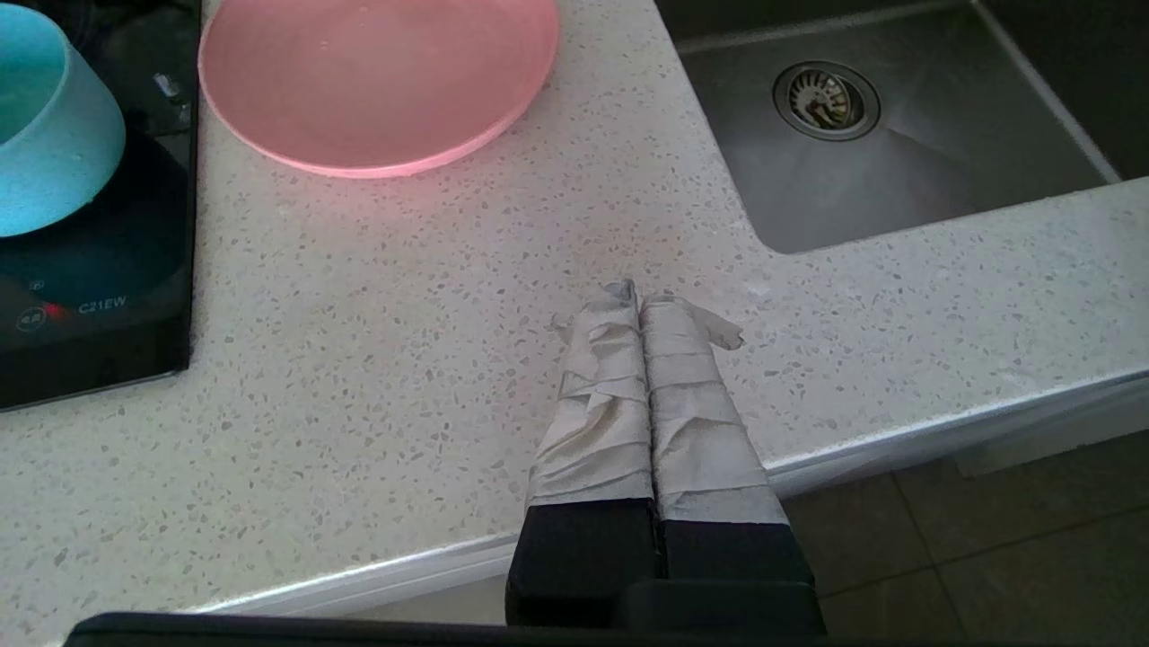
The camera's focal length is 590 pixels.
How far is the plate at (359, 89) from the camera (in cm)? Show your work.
True size: about 17.8 cm
Opposite edges: (202, 89), (540, 89)
Size in the image = 540 - 202 = 338 px
Depth = focal length * true size / size in the image = 590 * 17.8 / 338 = 31.1 cm
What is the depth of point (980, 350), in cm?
28.8
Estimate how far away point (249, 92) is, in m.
0.320
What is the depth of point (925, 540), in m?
1.034
